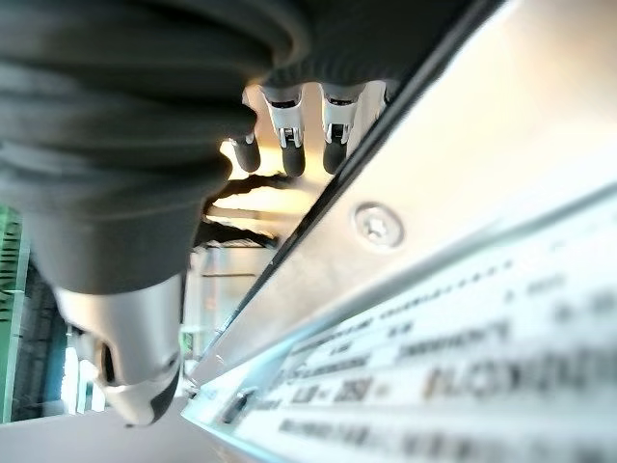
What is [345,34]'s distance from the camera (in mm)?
60

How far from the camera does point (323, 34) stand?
0.195ft

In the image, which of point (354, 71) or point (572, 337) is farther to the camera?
point (354, 71)

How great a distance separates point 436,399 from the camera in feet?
0.125

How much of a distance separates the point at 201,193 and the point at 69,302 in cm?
4.2

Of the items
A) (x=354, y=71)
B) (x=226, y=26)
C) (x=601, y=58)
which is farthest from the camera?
(x=354, y=71)

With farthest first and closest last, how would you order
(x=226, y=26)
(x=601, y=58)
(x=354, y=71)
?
(x=354, y=71), (x=226, y=26), (x=601, y=58)

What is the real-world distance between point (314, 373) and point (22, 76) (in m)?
0.072

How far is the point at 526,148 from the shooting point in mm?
31

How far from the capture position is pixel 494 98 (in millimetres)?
31

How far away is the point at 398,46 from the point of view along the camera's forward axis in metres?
0.064

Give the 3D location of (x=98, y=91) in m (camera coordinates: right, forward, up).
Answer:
(-0.029, 0.045, 0.023)

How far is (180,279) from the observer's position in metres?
0.081

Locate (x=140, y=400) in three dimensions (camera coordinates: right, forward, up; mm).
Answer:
(-50, 100, -50)

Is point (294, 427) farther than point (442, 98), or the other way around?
point (294, 427)

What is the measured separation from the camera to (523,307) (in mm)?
35

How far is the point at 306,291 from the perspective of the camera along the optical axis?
0.070 metres

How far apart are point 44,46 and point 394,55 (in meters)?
0.063

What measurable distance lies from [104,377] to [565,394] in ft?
0.337

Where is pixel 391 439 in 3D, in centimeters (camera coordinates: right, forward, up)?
(1.3, 4.0, -2.6)
